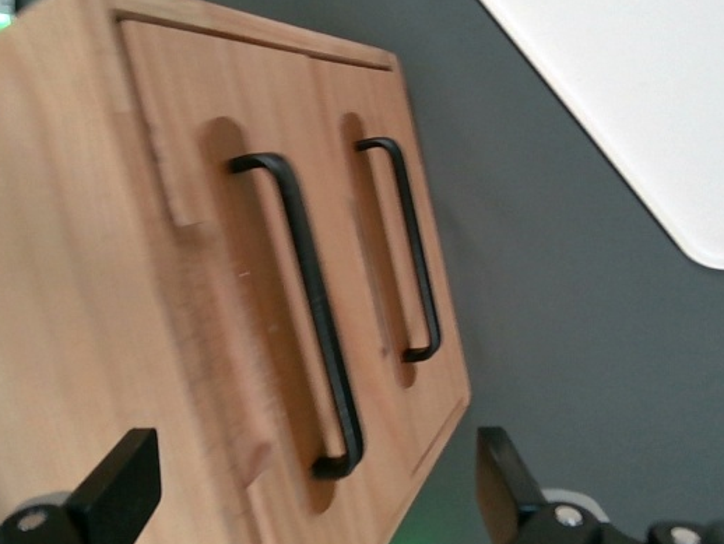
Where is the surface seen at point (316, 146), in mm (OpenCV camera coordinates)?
(-29, -79, 334)

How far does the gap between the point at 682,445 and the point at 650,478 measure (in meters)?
0.044

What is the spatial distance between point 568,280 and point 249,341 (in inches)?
12.33

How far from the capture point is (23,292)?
0.259 metres

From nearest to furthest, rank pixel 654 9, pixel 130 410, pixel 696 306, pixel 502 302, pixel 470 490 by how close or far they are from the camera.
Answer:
1. pixel 130 410
2. pixel 654 9
3. pixel 696 306
4. pixel 502 302
5. pixel 470 490

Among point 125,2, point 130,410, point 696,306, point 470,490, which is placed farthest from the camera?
point 470,490

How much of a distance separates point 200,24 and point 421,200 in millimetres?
278

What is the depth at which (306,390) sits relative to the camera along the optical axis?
28.8 centimetres

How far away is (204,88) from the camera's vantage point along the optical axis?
9.79 inches

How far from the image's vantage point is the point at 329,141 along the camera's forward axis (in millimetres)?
350

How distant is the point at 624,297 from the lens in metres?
0.450

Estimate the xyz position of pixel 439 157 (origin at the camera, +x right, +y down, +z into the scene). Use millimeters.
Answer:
(70, -105, 489)

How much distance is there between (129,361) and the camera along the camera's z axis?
0.765 ft

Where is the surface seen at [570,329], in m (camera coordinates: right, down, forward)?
(0.182, 0.050, 0.477)

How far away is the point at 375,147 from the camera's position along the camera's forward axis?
383mm

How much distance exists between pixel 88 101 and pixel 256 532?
0.199 m

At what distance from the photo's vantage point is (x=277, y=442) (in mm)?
264

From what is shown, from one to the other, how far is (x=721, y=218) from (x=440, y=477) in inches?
14.25

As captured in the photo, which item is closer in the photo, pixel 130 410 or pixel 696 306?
pixel 130 410

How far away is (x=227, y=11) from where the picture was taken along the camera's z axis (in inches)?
10.65

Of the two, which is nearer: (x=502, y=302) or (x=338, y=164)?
(x=338, y=164)

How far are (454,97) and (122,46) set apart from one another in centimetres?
31.9

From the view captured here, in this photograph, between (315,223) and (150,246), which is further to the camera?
(315,223)
